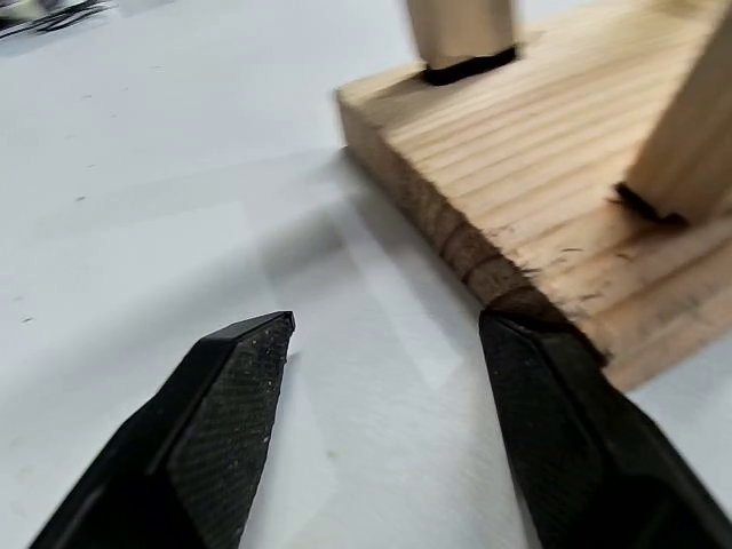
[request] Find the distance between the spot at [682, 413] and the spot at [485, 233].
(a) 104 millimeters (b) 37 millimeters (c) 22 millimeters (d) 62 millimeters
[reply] d
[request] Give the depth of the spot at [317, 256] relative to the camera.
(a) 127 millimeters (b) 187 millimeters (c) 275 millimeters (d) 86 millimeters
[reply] a
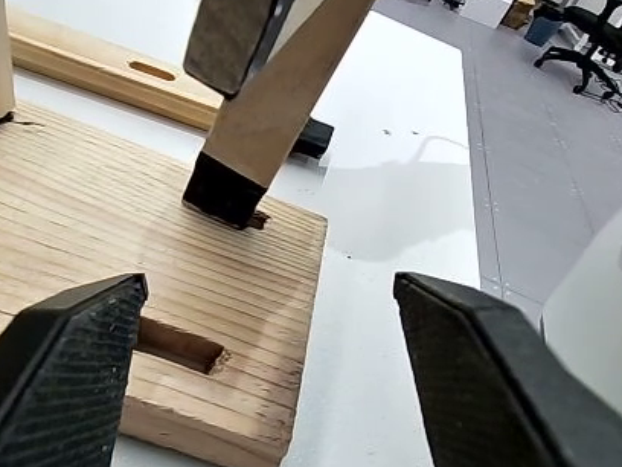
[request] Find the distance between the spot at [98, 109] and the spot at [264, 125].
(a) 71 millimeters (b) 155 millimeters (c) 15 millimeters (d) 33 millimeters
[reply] b
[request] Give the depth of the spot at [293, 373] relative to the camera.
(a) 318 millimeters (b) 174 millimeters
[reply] b
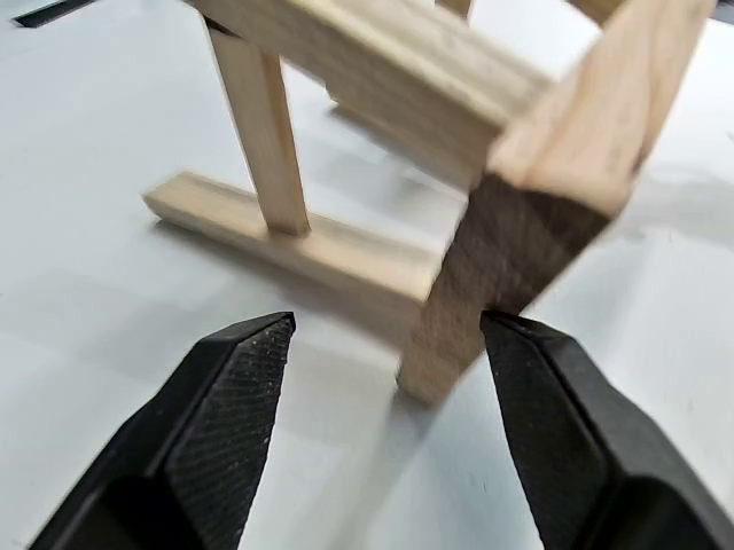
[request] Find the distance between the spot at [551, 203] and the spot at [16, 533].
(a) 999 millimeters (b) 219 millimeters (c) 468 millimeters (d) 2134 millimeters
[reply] b
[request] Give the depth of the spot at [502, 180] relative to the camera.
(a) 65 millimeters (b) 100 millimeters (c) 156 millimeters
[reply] a
